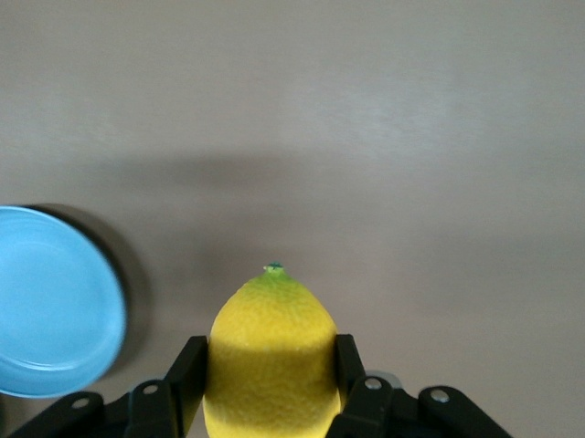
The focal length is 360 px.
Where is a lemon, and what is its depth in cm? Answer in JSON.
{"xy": [271, 351], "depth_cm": 12.5}
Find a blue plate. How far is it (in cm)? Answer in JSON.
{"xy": [55, 301], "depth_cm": 34.4}
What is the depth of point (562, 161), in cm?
31.2
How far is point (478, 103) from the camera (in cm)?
30.5
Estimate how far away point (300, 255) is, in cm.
33.7
